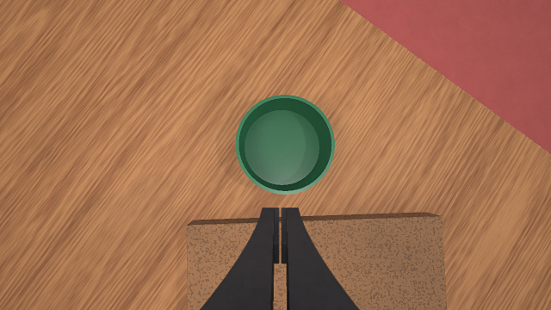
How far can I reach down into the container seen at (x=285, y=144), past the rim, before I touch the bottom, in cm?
4 cm
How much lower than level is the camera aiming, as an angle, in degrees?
85 degrees
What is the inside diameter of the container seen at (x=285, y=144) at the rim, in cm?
9 cm
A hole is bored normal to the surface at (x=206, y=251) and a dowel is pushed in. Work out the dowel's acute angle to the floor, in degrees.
90 degrees
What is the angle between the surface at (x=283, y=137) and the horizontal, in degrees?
0 degrees
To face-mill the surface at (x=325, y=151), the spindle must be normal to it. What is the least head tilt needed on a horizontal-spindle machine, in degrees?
4 degrees
